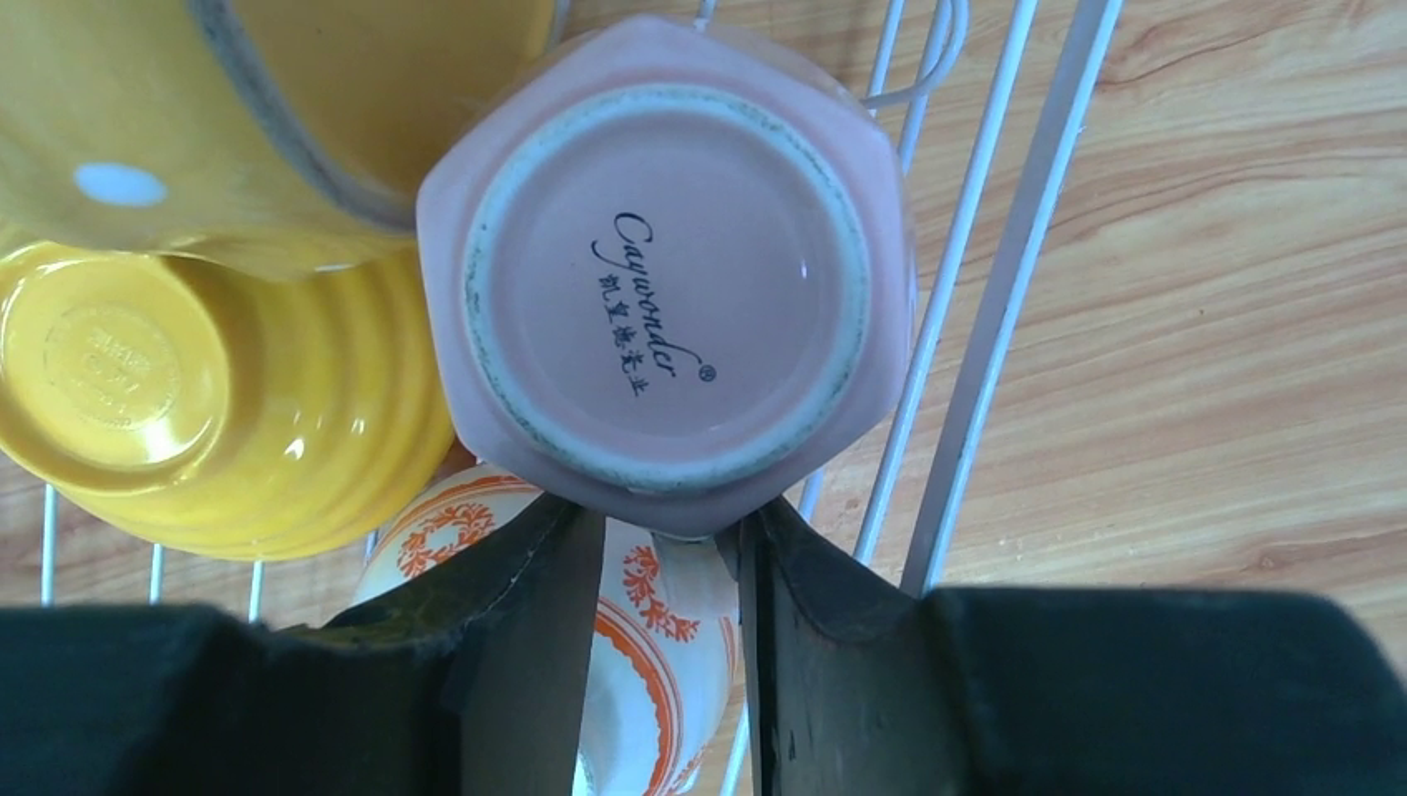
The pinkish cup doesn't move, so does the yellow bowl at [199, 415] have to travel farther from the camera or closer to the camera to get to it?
closer
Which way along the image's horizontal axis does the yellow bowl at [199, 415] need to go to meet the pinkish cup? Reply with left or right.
right
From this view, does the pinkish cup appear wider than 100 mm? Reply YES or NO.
NO
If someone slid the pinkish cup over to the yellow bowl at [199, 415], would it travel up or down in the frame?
down
